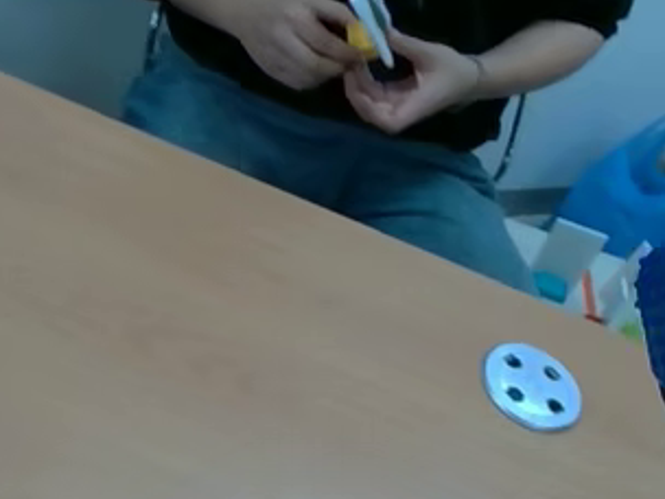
1. Say someone nudges the disc straight away from the middle of the picture. Would it slide right or left?
right
2. To tow the disc toward the nearer side edge of the picture, do you pull it left?
no
